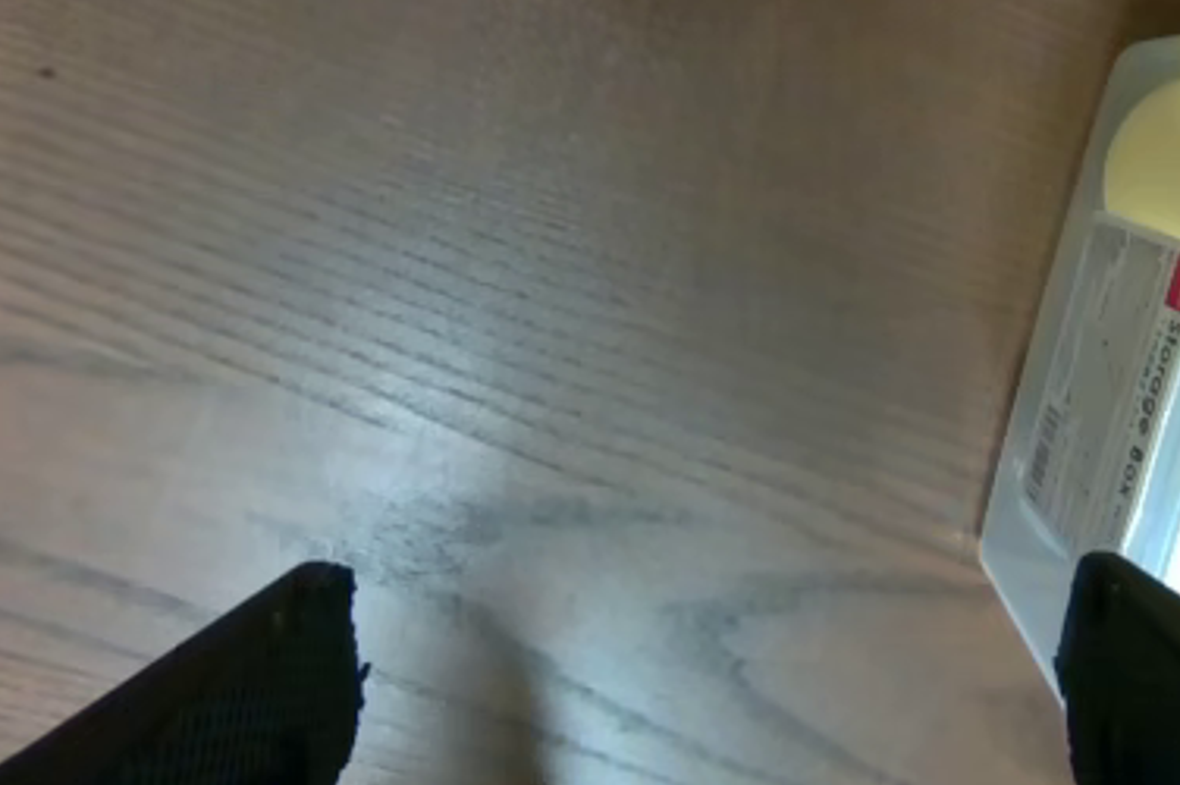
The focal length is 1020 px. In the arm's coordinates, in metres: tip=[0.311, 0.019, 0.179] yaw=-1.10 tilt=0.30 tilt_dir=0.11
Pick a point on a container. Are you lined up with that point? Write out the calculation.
Container: pixel (1143, 306)
Where the gripper would land: (608, 253)
Gap right in the picture: about 0.118 m
Gap up in the picture: about 0.000 m
Picture right, in the arm's axes = (cos(yaw), sin(yaw)) = (cos(-1.10), sin(-1.10)) = (0.454, -0.891)
Picture up, in the arm's axes = (-sin(yaw), cos(yaw)) = (0.891, 0.454)
Move = gap right * picture right + gap up * picture up = 0.118 * (0.454, -0.891) + 0.000 * (0.891, 0.454) = (0.054, -0.105) m
Target = tip + move = (0.311, 0.019) + (0.054, -0.105) = (0.365, -0.086) m
Distance to move = sqrt(0.054^2 + (-0.105)^2) = 0.118 m
Lined up (within 0.02 m)? 0.118 >= 0.02, so no
